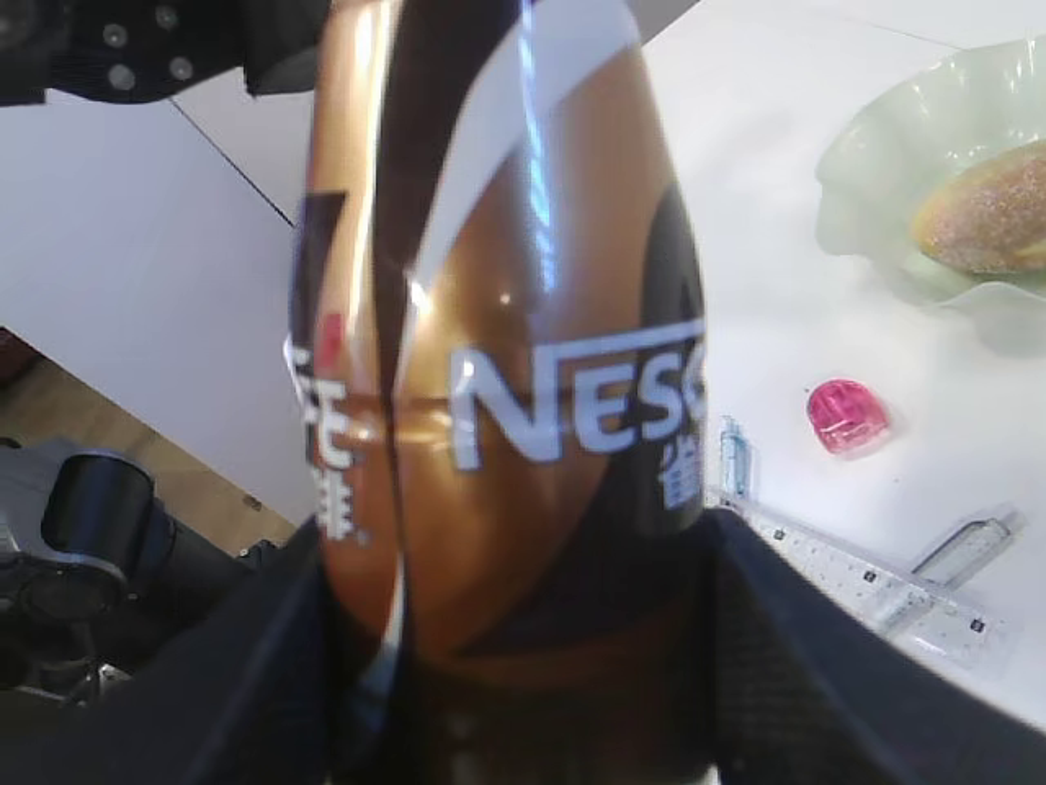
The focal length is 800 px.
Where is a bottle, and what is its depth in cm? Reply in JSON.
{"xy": [499, 311], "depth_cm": 8.4}
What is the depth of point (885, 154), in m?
0.539
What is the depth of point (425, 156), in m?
0.083
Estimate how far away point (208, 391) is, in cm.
135.7
